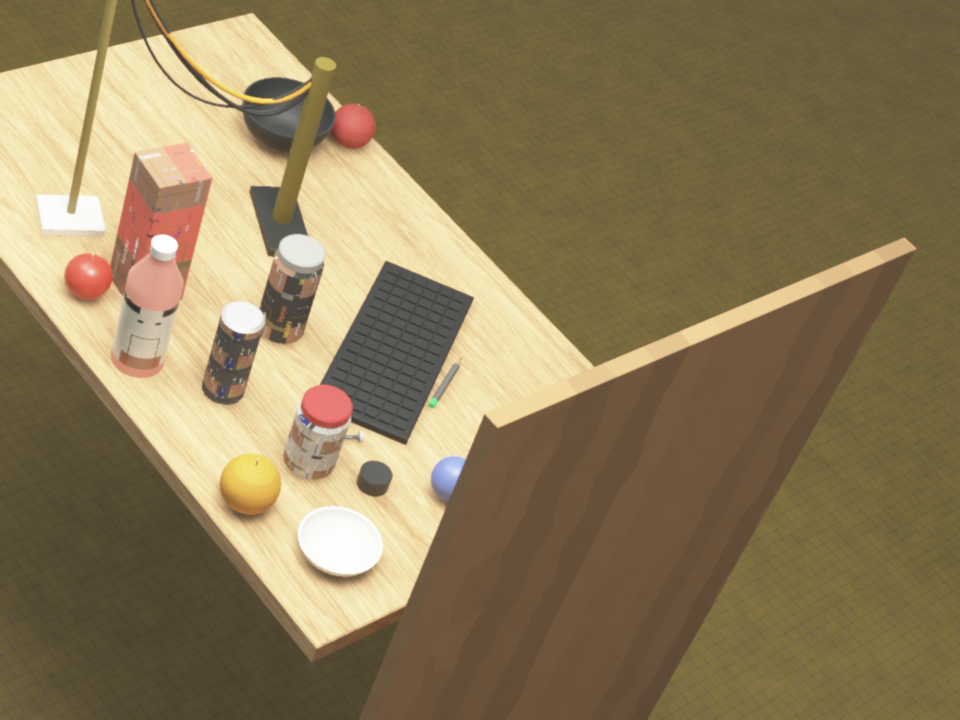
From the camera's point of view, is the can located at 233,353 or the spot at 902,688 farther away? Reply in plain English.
As for the spot at 902,688 and the can located at 233,353, the farther away is the spot at 902,688.
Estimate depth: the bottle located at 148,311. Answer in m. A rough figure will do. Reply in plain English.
Looking through the camera, the bottle located at 148,311 is about 2.4 metres away.
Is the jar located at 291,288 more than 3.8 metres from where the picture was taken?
no
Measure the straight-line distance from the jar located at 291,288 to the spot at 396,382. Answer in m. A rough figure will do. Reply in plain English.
The actual distance between the jar located at 291,288 and the spot at 396,382 is close to 0.2 metres.
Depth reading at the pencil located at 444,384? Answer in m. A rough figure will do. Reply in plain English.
Seen from the camera, the pencil located at 444,384 lies at a depth of 2.7 metres.
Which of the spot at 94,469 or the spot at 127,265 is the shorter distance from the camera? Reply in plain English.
In this photo, of the spot at 94,469 and the spot at 127,265, the one closer to the camera is the spot at 127,265.
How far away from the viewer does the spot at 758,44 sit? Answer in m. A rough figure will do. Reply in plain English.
In camera coordinates, the spot at 758,44 has a depth of 5.1 metres.
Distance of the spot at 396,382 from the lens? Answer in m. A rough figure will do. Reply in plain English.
From where the picture was taken, the spot at 396,382 is about 2.6 metres away.
